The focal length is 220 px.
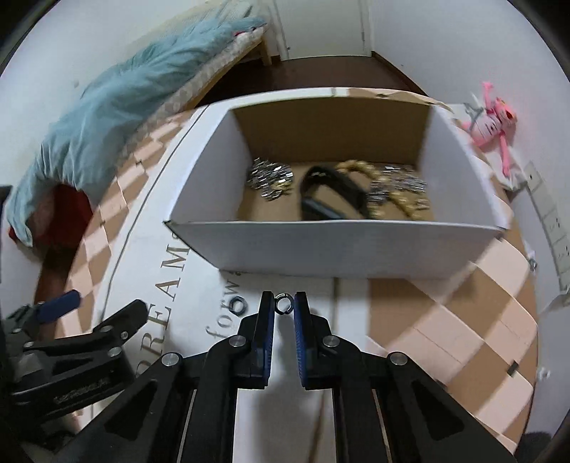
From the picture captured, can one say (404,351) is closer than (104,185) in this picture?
Yes

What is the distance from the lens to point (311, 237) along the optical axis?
3.83 inches

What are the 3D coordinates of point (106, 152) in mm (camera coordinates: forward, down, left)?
(289, -171, 336)

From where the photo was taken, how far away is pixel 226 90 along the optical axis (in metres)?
1.450

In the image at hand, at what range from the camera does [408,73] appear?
3.333 ft

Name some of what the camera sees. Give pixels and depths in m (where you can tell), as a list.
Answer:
- small dark ring [283, 305]
- white mat [150, 256]: 0.188 m
- pink plush toy [493, 119]
- open cardboard box [356, 249]: 0.104 m
- gold beaded strand [399, 201]

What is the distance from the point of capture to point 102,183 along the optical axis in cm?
29.8

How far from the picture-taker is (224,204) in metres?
0.166

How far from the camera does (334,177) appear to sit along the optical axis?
0.554ft

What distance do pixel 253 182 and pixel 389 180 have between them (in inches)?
4.88

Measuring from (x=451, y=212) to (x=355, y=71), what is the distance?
1849 millimetres

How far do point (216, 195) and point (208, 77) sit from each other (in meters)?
0.773

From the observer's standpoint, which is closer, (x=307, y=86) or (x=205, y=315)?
(x=205, y=315)

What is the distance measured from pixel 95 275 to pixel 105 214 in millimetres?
101

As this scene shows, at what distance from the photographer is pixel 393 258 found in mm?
108

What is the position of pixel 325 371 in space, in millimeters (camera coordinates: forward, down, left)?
(63, 43, -14)

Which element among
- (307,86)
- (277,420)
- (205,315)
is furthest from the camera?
(307,86)

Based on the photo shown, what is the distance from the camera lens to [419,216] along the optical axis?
0.150 metres
